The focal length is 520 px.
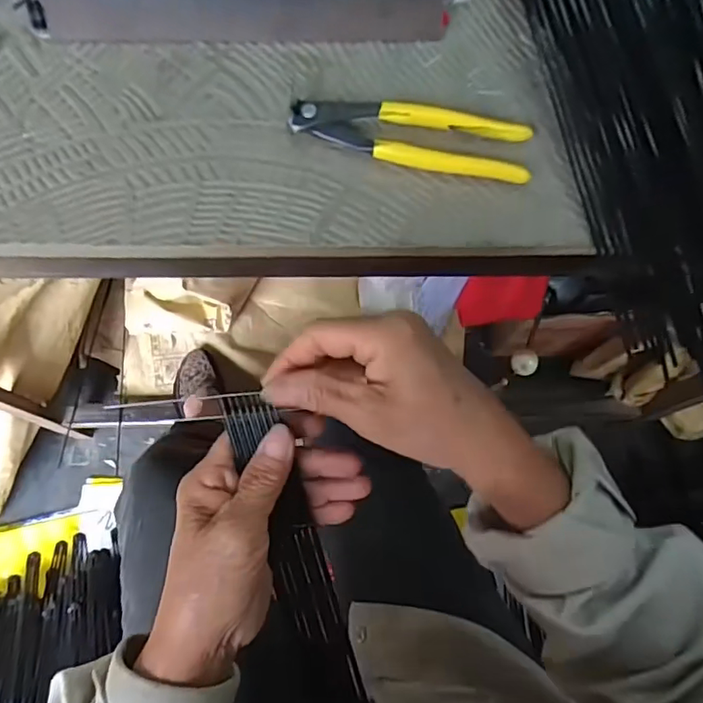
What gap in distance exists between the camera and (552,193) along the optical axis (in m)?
0.360

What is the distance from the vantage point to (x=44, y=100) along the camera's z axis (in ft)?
1.181

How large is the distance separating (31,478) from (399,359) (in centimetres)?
107.1

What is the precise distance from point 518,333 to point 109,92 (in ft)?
2.799

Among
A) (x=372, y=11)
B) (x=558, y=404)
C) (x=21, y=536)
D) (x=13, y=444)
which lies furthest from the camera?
(x=558, y=404)

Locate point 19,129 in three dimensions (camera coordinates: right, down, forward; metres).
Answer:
(-0.223, -0.149, 0.350)

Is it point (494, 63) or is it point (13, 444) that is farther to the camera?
point (13, 444)

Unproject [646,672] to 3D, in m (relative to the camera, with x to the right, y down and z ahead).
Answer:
(0.144, 0.157, 0.255)

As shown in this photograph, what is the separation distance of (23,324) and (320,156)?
66.0 centimetres

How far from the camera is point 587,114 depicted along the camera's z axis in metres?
0.375

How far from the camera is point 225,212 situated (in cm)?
33.6

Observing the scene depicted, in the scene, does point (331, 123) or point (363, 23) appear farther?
point (363, 23)

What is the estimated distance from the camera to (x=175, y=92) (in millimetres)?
368

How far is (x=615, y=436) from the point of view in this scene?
1116 millimetres

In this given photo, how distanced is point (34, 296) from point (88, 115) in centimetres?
50.5

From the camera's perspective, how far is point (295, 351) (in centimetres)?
26.1

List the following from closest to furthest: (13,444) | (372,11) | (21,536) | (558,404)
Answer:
(372,11), (13,444), (21,536), (558,404)

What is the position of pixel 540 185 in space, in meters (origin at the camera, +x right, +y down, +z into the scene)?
(0.131, -0.116, 0.363)

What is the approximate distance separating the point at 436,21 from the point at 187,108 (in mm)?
201

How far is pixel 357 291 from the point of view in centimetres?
110.8

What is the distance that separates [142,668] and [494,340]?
0.991m

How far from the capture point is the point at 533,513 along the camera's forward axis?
0.248 m

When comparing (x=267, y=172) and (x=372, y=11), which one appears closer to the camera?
(x=267, y=172)
